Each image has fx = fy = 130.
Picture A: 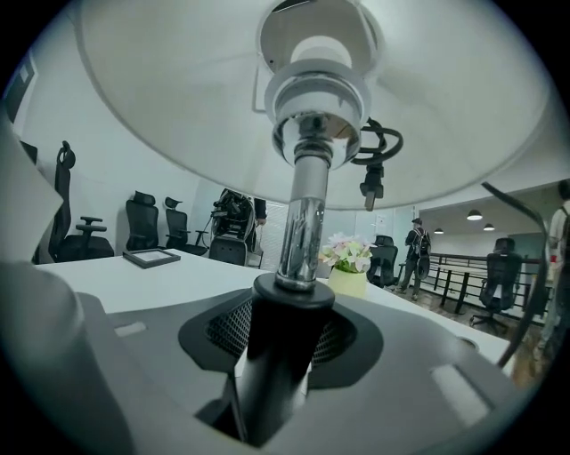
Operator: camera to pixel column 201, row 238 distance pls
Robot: 7.2 ft.
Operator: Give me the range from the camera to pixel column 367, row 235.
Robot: 7.9 ft.
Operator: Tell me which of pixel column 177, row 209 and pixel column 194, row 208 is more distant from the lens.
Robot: Pixel column 194, row 208.
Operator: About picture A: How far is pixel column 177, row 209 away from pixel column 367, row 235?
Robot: 11.8 ft.
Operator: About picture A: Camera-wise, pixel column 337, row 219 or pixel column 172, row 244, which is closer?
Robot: Pixel column 172, row 244.
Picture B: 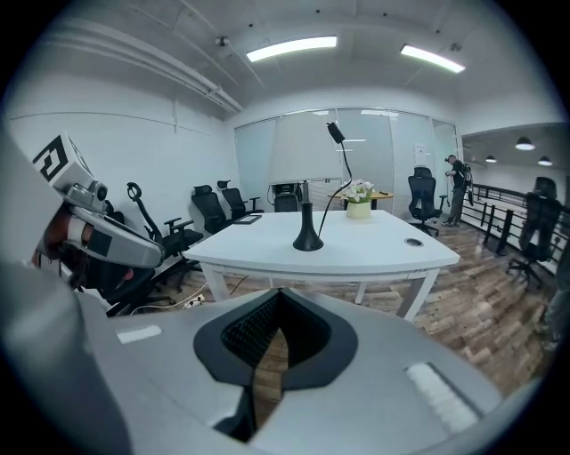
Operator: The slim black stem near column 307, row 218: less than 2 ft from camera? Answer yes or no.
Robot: Yes.
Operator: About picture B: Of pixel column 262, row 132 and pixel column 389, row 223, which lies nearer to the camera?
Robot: Pixel column 389, row 223.
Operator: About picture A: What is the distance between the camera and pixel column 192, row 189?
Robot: 7.7 ft.
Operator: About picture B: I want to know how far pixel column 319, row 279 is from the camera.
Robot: 1.1 ft.
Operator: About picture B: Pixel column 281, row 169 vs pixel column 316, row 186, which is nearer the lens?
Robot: Pixel column 281, row 169.
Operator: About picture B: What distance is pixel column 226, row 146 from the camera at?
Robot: 8.5 ft.
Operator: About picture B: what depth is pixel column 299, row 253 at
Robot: 1.2 ft.
